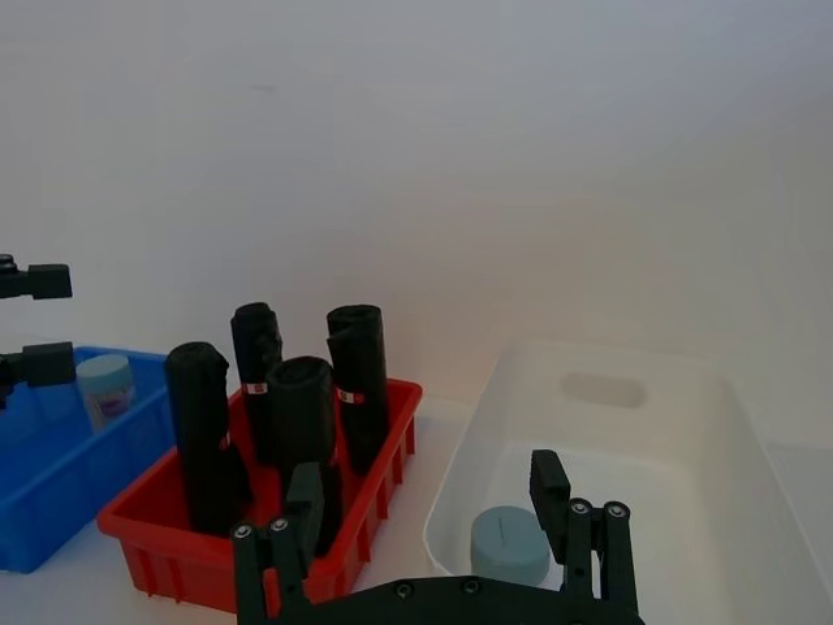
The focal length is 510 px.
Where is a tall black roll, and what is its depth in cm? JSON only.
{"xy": [300, 380], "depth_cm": 33.6}
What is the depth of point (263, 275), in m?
0.627
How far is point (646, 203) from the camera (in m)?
0.478
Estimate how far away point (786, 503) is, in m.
0.290
